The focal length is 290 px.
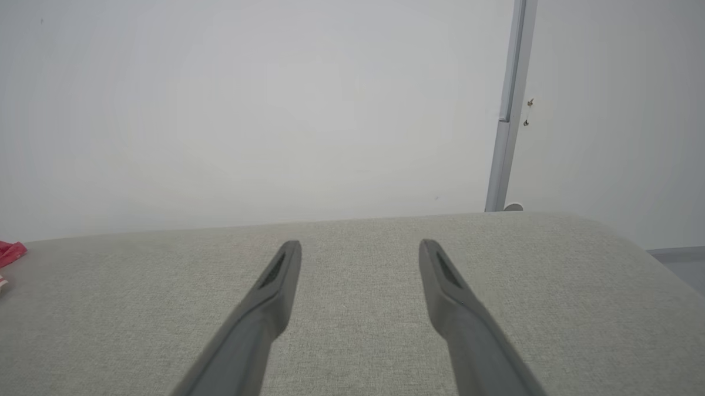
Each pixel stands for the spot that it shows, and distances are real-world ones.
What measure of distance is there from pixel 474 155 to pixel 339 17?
0.346 m

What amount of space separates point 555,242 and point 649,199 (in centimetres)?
52.9

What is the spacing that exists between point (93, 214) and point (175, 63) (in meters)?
0.388

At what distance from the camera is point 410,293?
292mm

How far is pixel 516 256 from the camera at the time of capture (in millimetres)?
335

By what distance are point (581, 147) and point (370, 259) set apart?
543 millimetres

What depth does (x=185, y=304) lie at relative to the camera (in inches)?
11.98

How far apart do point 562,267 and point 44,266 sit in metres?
0.695

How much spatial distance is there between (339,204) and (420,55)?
1.031 ft

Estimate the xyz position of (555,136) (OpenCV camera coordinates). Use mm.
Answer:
(408, -123, 578)

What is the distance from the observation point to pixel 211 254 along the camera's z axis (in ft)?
1.262

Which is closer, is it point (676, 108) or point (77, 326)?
point (77, 326)

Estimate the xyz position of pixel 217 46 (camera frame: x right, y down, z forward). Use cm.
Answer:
(-22.2, -24.8, 46.9)

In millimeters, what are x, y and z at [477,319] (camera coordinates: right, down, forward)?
(31, 30, 71)

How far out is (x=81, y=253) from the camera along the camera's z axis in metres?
0.431

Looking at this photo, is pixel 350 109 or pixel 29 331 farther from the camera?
pixel 350 109

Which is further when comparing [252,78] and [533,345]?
[252,78]

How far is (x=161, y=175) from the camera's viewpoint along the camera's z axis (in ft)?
1.870

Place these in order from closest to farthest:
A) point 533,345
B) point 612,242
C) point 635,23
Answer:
point 533,345 < point 612,242 < point 635,23

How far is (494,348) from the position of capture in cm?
6.4

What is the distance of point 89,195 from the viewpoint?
0.585 m

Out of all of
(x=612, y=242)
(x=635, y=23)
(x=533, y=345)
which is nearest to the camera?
(x=533, y=345)

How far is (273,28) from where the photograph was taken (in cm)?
46.0
